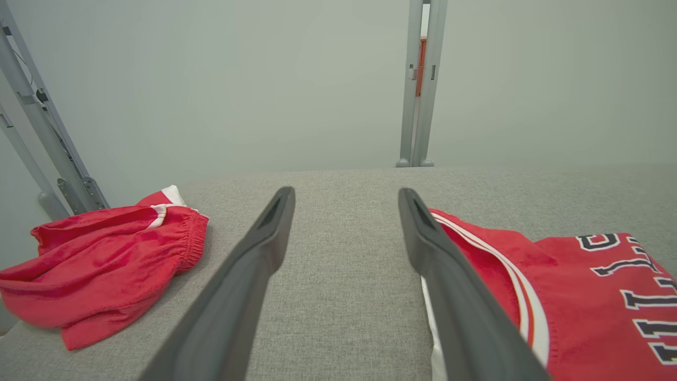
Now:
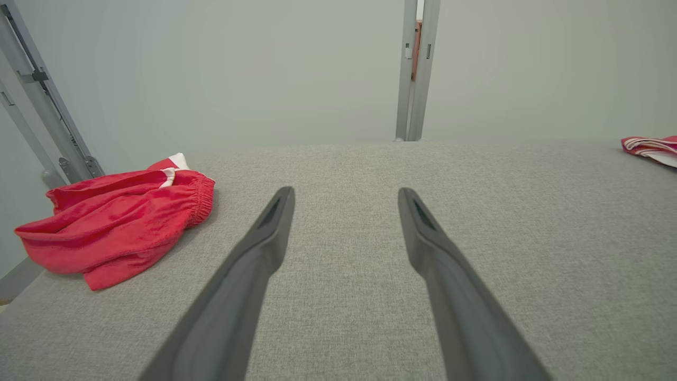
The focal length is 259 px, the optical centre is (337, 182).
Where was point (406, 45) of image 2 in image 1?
[410, 66]
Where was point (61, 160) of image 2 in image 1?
[59, 180]
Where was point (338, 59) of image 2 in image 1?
[340, 80]
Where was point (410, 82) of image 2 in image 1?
[414, 99]
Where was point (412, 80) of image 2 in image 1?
[417, 97]
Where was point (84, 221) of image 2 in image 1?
[66, 267]
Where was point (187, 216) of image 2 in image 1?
[175, 263]
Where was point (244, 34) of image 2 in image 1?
[245, 56]
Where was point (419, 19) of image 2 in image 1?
[423, 36]
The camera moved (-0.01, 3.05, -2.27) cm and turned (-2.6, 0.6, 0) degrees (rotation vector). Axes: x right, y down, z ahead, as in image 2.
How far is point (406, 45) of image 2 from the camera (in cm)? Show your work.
In image 1: (410, 66)
Lens distortion: small
Corrected for the turn = (410, 66) rotated by (2.6, -0.6, 0) degrees = (409, 52)
Disparity in y = 52 - 45 = 7 px, too small to triangulate
Depth by eye ≈ 66.0 cm
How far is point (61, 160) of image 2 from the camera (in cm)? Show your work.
In image 1: (59, 180)
Lens distortion: too large to triangulate
Depth by eye ≈ 77.2 cm
